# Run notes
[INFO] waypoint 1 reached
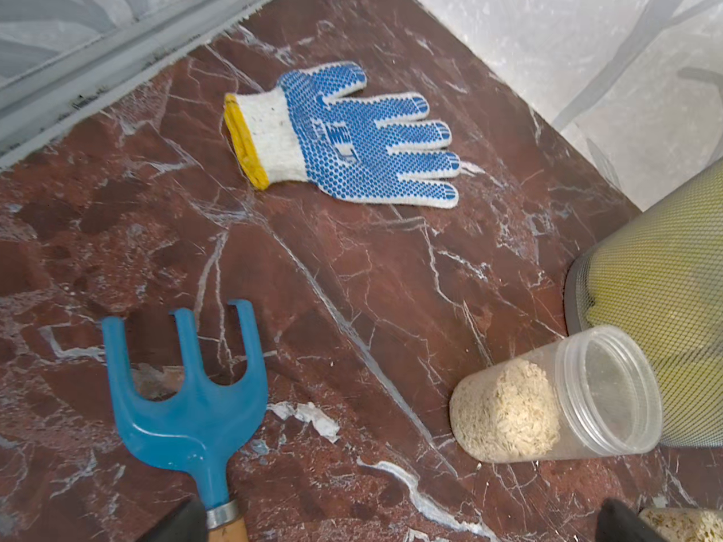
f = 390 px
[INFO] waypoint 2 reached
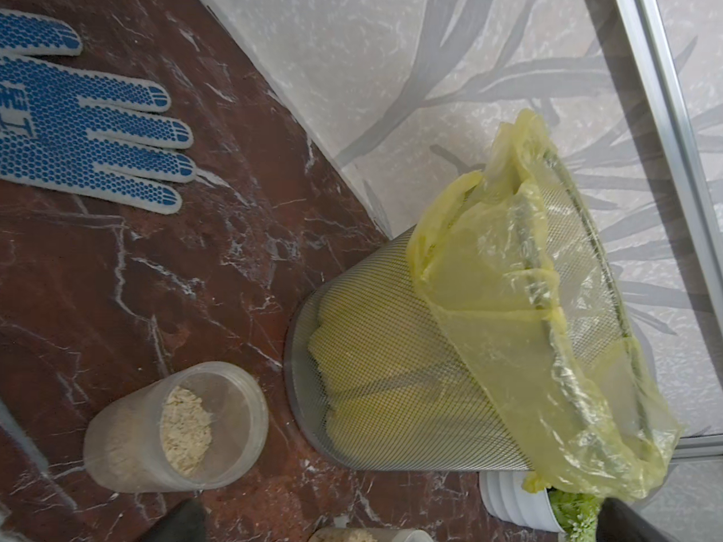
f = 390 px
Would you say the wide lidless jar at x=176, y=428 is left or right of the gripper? left
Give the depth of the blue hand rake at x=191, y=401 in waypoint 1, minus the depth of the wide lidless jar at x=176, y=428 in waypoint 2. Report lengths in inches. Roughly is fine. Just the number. -2
